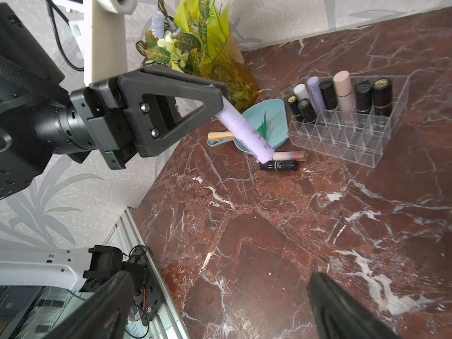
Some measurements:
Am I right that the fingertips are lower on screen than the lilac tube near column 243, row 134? yep
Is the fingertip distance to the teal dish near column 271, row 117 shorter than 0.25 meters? nope
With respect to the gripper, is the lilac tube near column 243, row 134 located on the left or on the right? right
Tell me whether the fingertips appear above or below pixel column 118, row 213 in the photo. below
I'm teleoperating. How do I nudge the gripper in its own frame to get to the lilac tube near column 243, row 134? right 0.021 meters, then up 0.039 meters, then forward 0.104 meters
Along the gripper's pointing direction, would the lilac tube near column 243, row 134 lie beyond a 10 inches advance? nope
